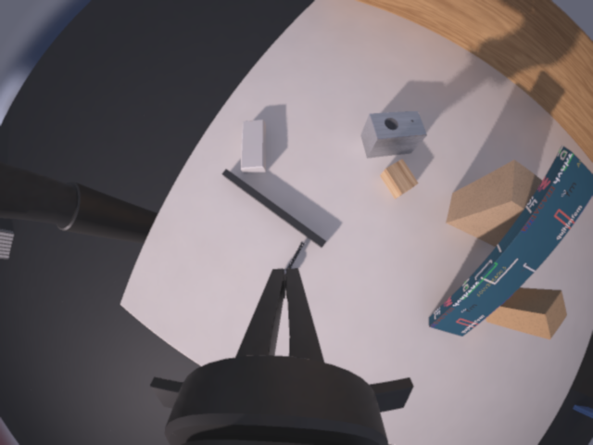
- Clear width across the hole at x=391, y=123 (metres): 0.02 m
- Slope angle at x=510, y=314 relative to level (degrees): 90°
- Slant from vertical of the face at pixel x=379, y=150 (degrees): 0°
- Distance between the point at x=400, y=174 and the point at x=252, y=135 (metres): 0.19 m
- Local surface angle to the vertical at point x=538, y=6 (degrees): 0°
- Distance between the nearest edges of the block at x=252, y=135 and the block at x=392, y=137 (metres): 0.13 m
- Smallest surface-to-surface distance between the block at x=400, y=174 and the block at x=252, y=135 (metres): 0.15 m
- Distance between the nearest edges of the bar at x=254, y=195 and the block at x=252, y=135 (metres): 0.01 m
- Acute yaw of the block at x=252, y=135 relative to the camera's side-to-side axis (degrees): 88°
